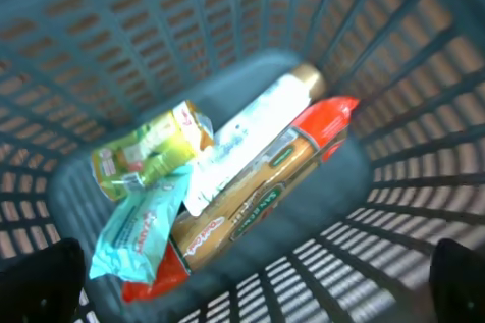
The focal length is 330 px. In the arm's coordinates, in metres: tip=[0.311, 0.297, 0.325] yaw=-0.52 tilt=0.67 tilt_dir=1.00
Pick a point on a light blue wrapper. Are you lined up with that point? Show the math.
Light blue wrapper: at (133, 226)
Going straight down, the gripper lands at: (241, 224)
Error right in the picture ≈ -0.105 m
Error up in the picture ≈ -0.004 m
Picture right, in the arm's axes = (cos(yaw), sin(yaw)) = (cos(-0.52), sin(-0.52)) = (0.868, -0.497)
Picture up, in the arm's axes = (-sin(yaw), cos(yaw)) = (0.497, 0.868)
Move = error right × picture right + error up × picture up = -0.105 × (0.868, -0.497) + (-0.004) × (0.497, 0.868) = (-0.093, 0.049) m
Goal = tip + move = (0.311, 0.297) + (-0.093, 0.049) = (0.218, 0.346) m
Length of the move = √((-0.093)² + 0.049²) = 0.105 m
Lined up (within 0.02 m)? 0.105 ≥ 0.02, so no
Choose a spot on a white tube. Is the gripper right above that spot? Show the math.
White tube: at (251, 135)
Going straight down, the gripper lands at: (241, 224)
Error right in the picture ≈ 0.009 m
Error up in the picture ≈ 0.096 m
Picture right, in the arm's axes = (cos(yaw), sin(yaw)) = (cos(-0.52), sin(-0.52)) = (0.868, -0.497)
Picture up, in the arm's axes = (-sin(yaw), cos(yaw)) = (0.497, 0.868)
Move = error right × picture right + error up × picture up = 0.009 × (0.868, -0.497) + 0.096 × (0.497, 0.868) = (0.056, 0.079) m
Goal = tip + move = (0.311, 0.297) + (0.056, 0.079) = (0.367, 0.376) m
Length of the move = √(0.056² + 0.079²) = 0.097 m
Lined up (within 0.02 m)? 0.097 ≥ 0.02, so no
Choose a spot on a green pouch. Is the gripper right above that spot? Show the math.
Green pouch: at (145, 150)
Going straight down, the gripper lands at: (241, 224)
Error right in the picture ≈ -0.108 m
Error up in the picture ≈ 0.078 m
Picture right, in the arm's axes = (cos(yaw), sin(yaw)) = (cos(-0.52), sin(-0.52)) = (0.868, -0.497)
Picture up, in the arm's axes = (-sin(yaw), cos(yaw)) = (0.497, 0.868)
Move = error right × picture right + error up × picture up = -0.108 × (0.868, -0.497) + 0.078 × (0.497, 0.868) = (-0.055, 0.121) m
Goal = tip + move = (0.311, 0.297) + (-0.055, 0.121) = (0.256, 0.418) m
Length of the move = √((-0.055)² + 0.121²) = 0.133 m
Lined up (within 0.02 m)? 0.133 ≥ 0.02, so no
